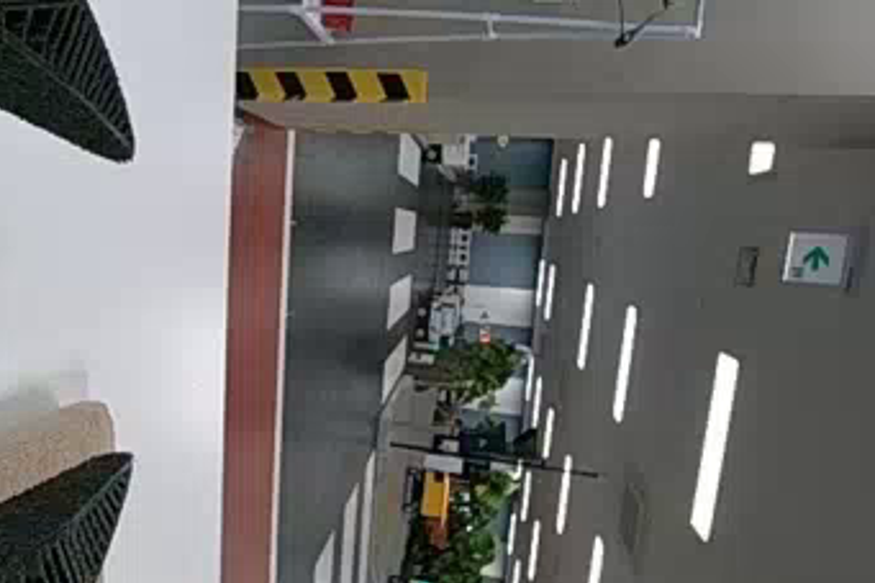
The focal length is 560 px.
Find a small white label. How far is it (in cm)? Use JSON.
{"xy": [814, 263], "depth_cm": 250.9}
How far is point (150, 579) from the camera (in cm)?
45.2
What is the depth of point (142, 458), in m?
0.423
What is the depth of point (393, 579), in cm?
818.1
